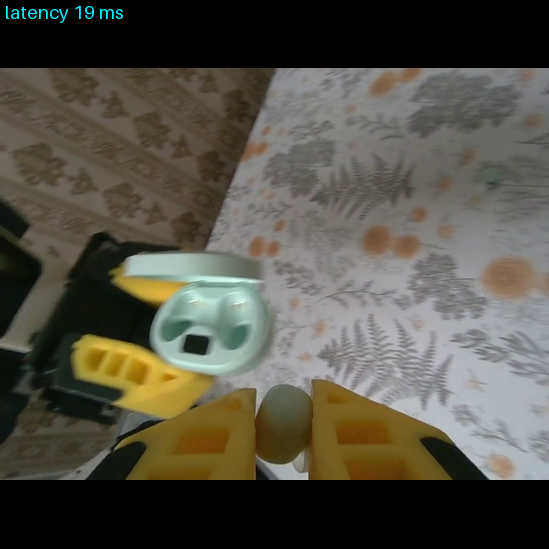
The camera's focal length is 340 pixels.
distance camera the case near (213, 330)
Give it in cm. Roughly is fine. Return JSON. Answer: {"value_cm": 14}
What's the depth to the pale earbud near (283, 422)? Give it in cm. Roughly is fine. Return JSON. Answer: {"value_cm": 8}
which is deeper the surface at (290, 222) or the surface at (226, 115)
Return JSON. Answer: {"value": "surface at (226, 115)"}
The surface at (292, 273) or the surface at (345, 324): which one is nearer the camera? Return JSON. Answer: {"value": "surface at (345, 324)"}
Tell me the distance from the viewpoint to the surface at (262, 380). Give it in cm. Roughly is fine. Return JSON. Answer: {"value_cm": 48}
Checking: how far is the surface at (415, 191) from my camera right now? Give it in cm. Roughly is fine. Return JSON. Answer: {"value_cm": 40}
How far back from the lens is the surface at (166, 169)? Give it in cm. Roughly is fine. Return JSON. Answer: {"value_cm": 66}
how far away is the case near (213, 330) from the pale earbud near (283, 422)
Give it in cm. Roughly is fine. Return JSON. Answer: {"value_cm": 7}
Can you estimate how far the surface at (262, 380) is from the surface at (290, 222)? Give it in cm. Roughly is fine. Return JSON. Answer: {"value_cm": 24}
